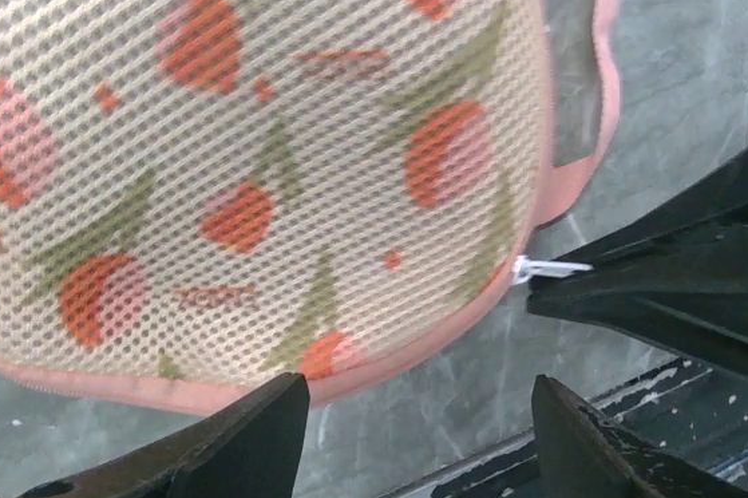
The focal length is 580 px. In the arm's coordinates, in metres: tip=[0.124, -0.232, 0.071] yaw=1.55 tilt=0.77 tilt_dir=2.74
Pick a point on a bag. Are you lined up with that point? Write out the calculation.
Bag: at (220, 188)
Spot straight below the gripper: (393, 363)
Gap right in the picture ≈ -0.045 m
Gap up in the picture ≈ 0.050 m
Picture right, in the arm's axes = (cos(yaw), sin(yaw)) = (cos(1.55), sin(1.55)) = (0.021, 1.000)
Picture up, in the arm's axes = (-sin(yaw), cos(yaw)) = (-1.000, 0.021)
Move = gap right × picture right + gap up × picture up = -0.045 × (0.021, 1.000) + 0.050 × (-1.000, 0.021) = (-0.051, -0.044) m
Goal = tip + move = (0.124, -0.232) + (-0.051, -0.044) = (0.073, -0.276) m
Distance to move = √((-0.051)² + (-0.044)²) = 0.067 m
Lined up (within 0.02 m)? 0.067 ≥ 0.02, so no
